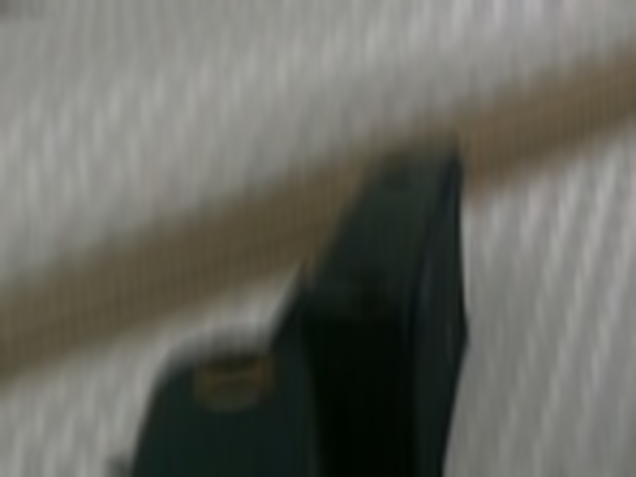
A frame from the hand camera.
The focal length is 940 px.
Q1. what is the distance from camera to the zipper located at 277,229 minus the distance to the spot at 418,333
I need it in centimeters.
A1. 2.8 cm

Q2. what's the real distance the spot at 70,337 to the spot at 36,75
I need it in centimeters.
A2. 3.9 cm

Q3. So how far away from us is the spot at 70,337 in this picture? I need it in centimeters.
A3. 10.5 cm

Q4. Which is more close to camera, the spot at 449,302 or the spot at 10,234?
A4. the spot at 449,302

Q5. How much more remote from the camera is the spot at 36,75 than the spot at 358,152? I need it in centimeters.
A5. 2.6 cm

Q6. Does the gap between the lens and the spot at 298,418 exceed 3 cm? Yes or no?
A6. yes

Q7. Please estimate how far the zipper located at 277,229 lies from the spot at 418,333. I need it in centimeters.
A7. 3.1 cm

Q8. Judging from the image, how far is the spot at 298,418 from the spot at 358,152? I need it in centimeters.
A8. 4.2 cm

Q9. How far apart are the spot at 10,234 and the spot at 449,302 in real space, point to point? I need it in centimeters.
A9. 5.5 cm

